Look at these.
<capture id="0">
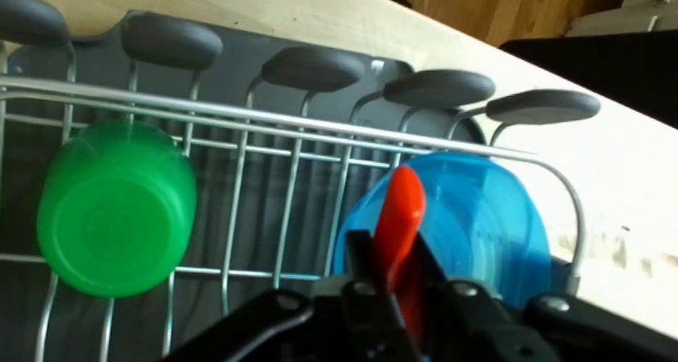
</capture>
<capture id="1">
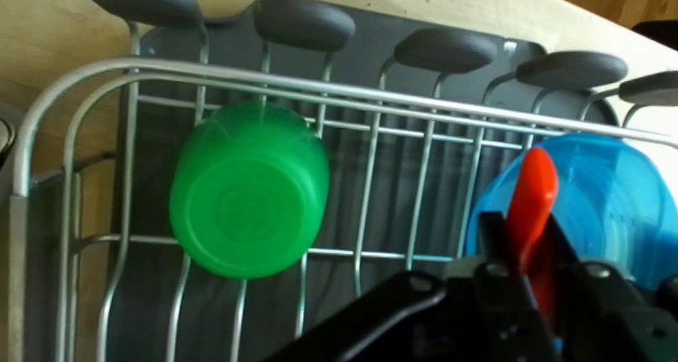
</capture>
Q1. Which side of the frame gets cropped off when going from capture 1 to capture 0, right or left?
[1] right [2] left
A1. 2

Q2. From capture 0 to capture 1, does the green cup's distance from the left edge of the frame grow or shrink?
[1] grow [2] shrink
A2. 1

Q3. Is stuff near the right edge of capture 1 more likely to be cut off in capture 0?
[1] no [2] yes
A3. 1

